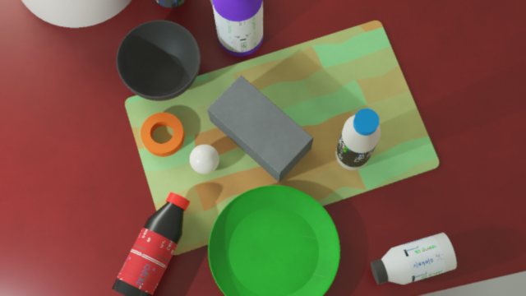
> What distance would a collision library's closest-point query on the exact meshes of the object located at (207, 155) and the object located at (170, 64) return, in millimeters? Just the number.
73
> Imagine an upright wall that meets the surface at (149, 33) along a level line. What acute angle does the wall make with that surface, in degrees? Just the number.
21
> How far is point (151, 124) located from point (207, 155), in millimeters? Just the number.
96
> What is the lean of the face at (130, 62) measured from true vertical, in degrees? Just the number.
34
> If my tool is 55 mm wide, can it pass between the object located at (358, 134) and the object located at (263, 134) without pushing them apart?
No
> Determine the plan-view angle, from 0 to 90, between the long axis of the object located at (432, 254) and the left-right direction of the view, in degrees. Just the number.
17
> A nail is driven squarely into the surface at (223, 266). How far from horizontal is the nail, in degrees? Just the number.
63
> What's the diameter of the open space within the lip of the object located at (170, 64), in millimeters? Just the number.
111
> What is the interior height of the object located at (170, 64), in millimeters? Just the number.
51
